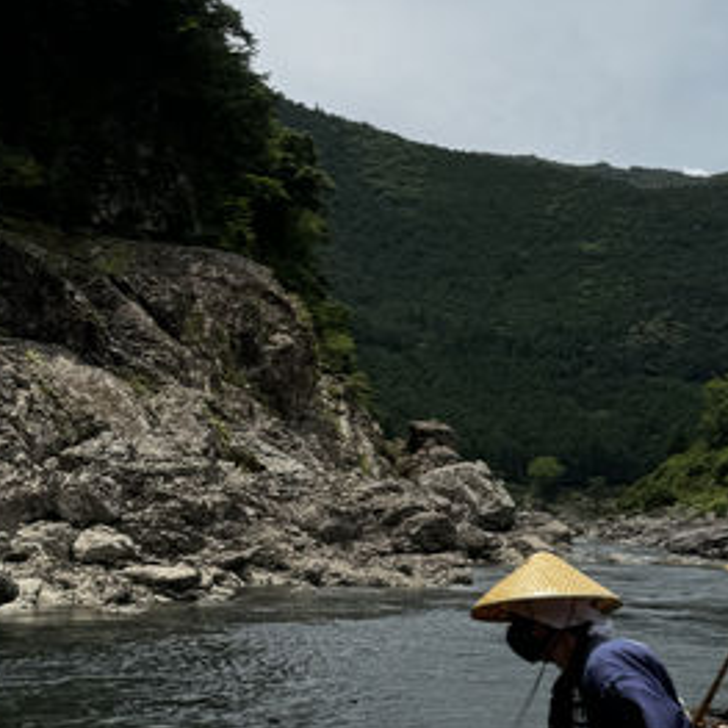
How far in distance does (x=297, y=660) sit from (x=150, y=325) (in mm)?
23029

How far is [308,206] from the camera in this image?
58.3 metres

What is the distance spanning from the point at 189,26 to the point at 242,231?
8.15 m

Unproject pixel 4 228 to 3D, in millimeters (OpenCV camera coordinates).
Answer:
(-10644, -4032, 38764)

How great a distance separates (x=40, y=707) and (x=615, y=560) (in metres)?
41.5

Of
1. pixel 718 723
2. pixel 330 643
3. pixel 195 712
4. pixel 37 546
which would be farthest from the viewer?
pixel 37 546

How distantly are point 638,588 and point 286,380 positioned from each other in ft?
49.0

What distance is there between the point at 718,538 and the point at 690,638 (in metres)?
41.1

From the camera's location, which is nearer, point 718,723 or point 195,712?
point 718,723

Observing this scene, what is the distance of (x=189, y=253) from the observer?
4502 cm

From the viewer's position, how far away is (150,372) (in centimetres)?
3779

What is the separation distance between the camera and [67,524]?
2590 centimetres

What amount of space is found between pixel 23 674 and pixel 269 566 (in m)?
14.0

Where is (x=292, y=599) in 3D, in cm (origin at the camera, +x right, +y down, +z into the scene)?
(-145, 499, 2575)

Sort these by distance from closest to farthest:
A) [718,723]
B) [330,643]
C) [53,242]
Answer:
[718,723] → [330,643] → [53,242]

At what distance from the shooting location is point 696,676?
18.1 metres

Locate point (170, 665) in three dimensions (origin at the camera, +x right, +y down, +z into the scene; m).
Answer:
(-2.58, 4.12, 16.84)

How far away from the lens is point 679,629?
969 inches

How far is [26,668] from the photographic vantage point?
52.4 feet

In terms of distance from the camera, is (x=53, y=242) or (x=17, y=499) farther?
(x=53, y=242)

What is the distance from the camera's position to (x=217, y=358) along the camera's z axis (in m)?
41.4

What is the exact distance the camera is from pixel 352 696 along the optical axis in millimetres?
15504

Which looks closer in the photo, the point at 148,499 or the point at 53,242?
the point at 148,499
